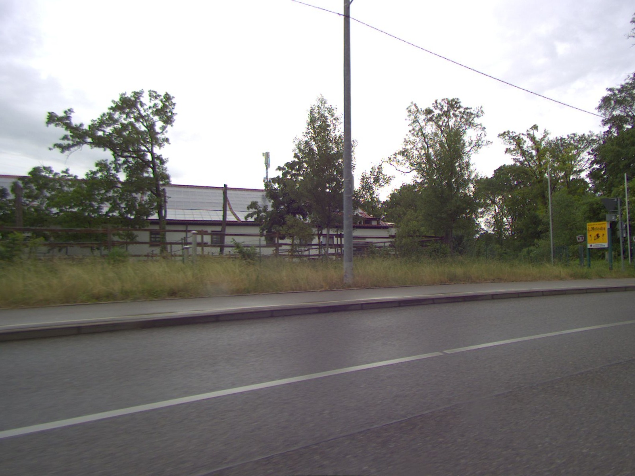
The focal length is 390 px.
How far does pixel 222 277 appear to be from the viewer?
420 inches

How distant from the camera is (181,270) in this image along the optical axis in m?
11.1

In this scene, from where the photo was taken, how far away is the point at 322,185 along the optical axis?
18.2 metres

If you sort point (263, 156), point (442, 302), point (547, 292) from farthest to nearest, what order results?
point (263, 156)
point (547, 292)
point (442, 302)

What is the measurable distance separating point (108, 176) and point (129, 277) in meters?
32.6

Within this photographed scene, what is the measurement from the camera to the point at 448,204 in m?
19.5

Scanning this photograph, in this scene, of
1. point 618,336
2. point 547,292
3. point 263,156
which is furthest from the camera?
point 263,156

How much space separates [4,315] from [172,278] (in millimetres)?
3923

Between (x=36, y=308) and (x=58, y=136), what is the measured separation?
36.1 metres

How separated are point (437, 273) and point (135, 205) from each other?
32.9 metres

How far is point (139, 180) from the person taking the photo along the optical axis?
3653 cm

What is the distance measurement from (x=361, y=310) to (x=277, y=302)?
1698 millimetres

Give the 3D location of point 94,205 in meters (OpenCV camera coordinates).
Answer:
(-20.74, -2.88, 37.23)

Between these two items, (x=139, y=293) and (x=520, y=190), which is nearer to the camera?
(x=139, y=293)

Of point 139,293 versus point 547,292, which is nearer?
point 139,293

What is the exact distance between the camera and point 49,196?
36.5 metres

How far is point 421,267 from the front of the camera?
13.9 meters

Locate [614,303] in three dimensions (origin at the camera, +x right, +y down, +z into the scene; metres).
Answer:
(7.28, 1.54, 9.30)

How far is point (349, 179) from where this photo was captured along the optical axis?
12.1 metres

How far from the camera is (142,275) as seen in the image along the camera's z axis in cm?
1028

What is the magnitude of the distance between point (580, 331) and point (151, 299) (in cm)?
846

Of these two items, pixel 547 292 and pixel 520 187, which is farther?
pixel 520 187

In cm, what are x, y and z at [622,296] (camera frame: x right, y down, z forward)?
(833, 155, 1038)
